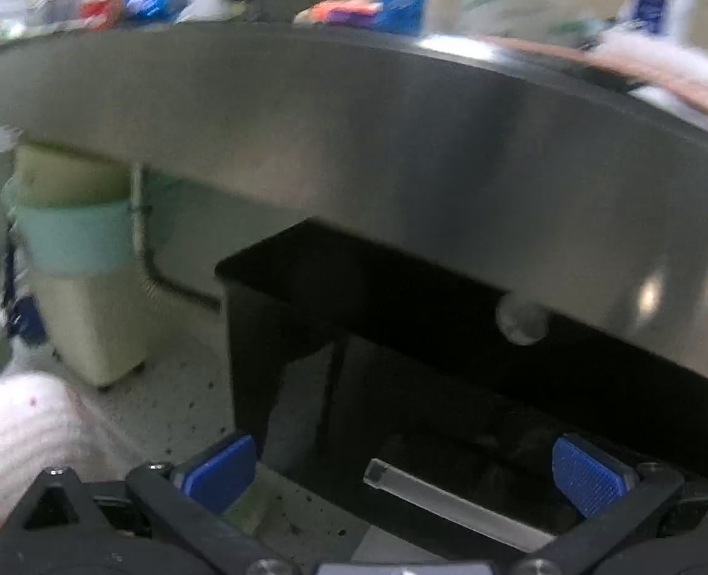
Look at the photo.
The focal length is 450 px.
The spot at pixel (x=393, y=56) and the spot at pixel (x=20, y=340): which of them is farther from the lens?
the spot at pixel (x=20, y=340)
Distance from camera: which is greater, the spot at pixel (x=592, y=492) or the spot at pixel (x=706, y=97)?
the spot at pixel (x=706, y=97)
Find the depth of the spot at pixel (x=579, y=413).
approximately 25.2 cm
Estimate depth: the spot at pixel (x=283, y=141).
approximately 18.7 cm
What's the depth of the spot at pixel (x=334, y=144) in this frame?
approximately 17.6 cm
